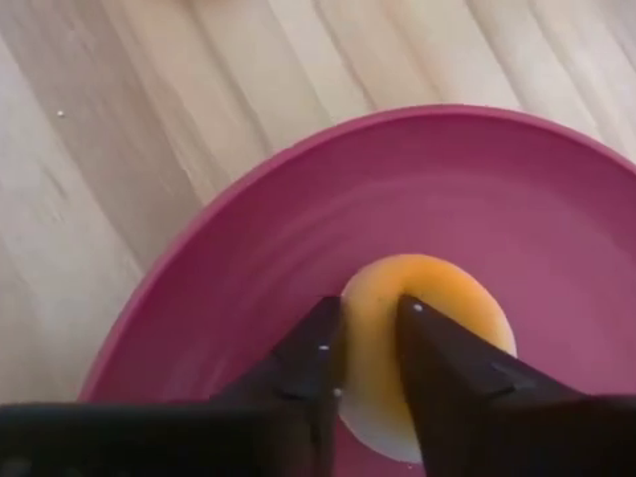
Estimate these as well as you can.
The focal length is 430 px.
1. Estimate the depth separation of the magenta dish @ x=575, y=199 relative to the small orange donut @ x=435, y=298. A rough figure will do. Write numbers in words.
three centimetres
2. The spot at x=457, y=94 closer than 35 centimetres to the lens? Write 1 for yes and 0 for no.
1
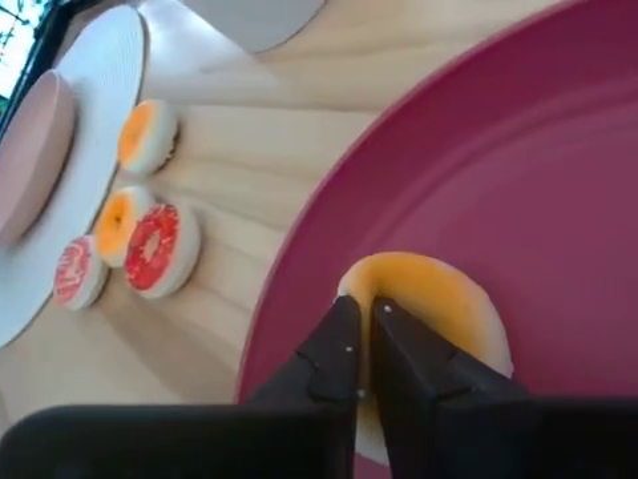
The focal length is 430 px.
3. The small orange-yellow donut @ x=436, y=300 closer than 6 centimetres to the lens? Write 1 for yes and 0 for no.
0
